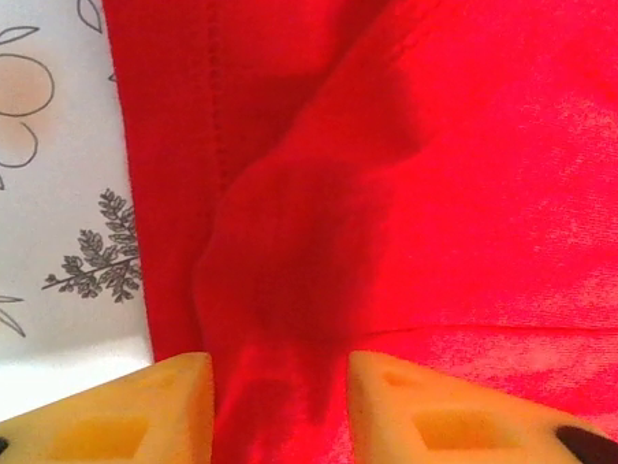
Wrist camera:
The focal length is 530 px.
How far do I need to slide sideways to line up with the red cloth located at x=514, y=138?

right by 1.9 inches

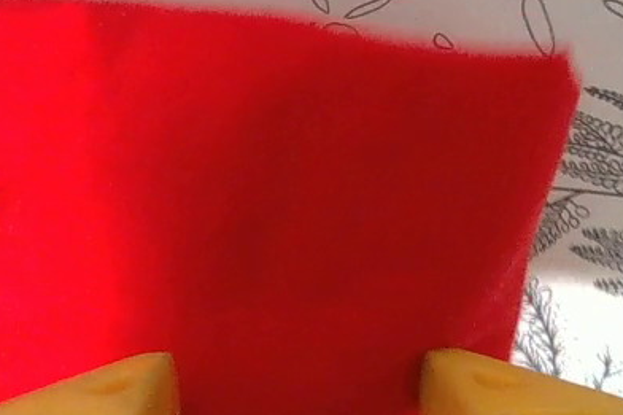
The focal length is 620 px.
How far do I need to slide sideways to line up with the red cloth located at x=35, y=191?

left by 2.0 inches

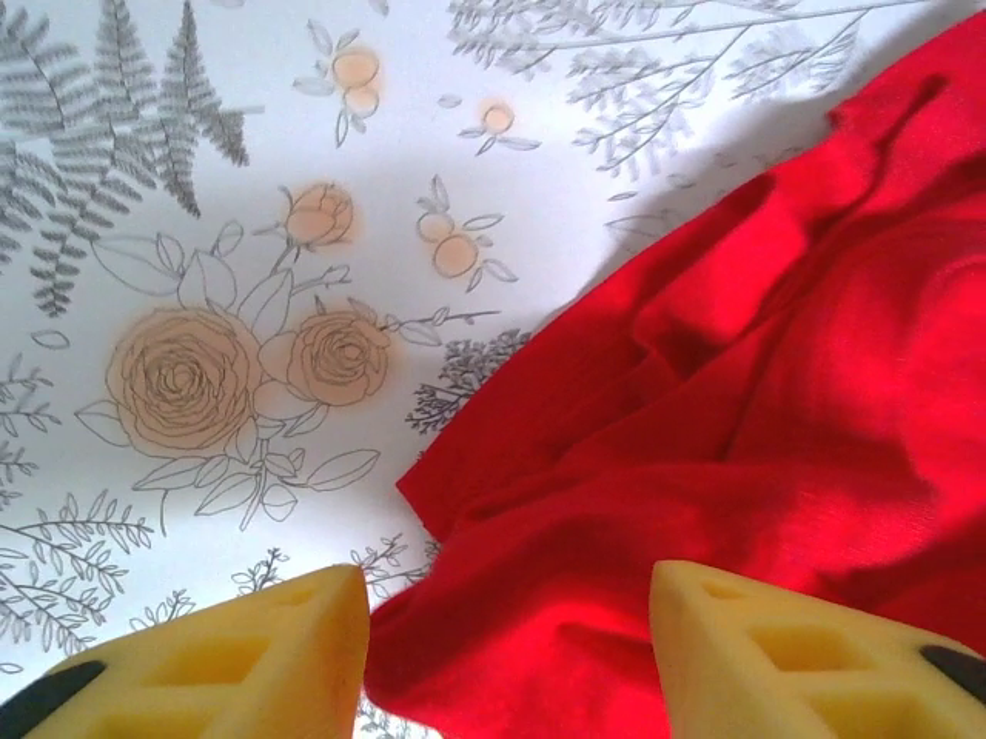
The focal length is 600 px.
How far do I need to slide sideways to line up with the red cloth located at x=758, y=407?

right by 2.5 inches

